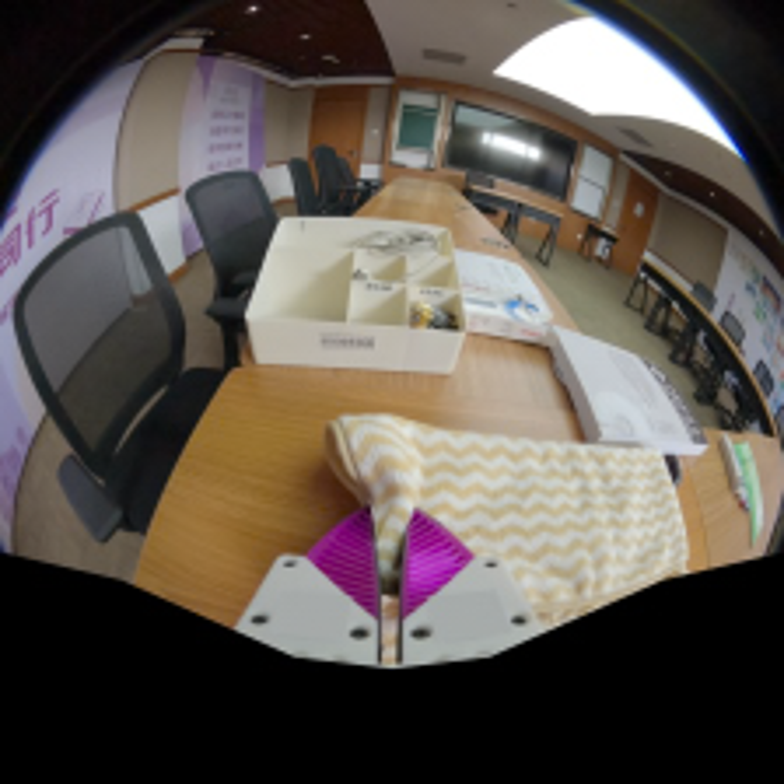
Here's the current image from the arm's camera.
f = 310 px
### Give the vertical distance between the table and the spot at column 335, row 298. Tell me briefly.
It's 2.9 cm up.

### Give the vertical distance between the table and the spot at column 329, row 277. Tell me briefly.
Its height is 5.4 cm.

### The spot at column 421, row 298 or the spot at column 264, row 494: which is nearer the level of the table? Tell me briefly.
It's the spot at column 264, row 494.

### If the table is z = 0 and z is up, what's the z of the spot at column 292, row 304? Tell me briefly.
It's 2.1 cm up.

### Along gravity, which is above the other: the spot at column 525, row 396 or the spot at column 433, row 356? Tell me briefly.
The spot at column 433, row 356 is higher.

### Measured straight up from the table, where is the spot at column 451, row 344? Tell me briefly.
Its height is 3.9 cm.

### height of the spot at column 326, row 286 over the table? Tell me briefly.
It's 4.3 cm up.

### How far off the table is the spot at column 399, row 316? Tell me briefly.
Its height is 4.5 cm.

